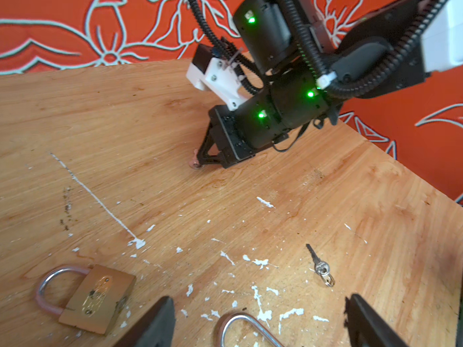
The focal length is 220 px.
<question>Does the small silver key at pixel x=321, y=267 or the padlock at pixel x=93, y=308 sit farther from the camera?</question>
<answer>the small silver key</answer>
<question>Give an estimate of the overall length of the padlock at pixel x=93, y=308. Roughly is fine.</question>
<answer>about 80 millimeters</answer>
